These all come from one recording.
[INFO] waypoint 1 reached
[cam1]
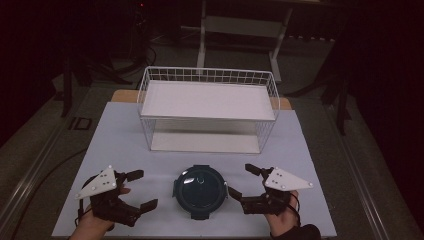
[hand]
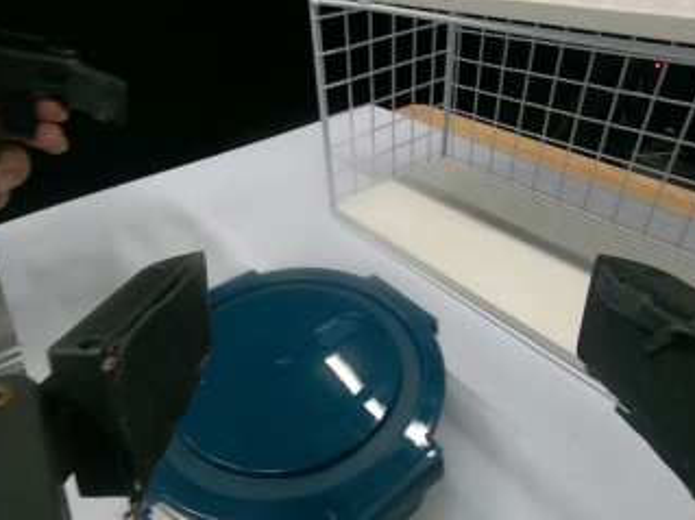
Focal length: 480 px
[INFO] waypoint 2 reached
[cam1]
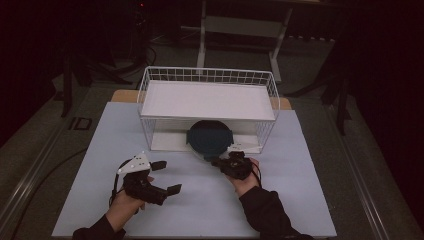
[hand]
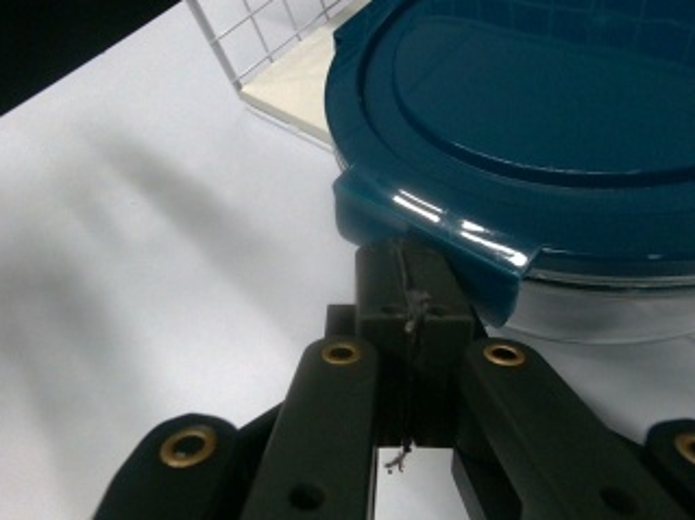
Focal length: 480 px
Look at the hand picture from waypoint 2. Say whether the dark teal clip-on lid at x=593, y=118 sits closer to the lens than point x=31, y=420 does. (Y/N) Y
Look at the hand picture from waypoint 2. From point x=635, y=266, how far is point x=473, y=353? 3.1 cm
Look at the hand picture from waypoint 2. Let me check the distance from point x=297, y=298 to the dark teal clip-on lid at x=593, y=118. 13.4 cm
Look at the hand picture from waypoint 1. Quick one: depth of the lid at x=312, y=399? 20.1 cm
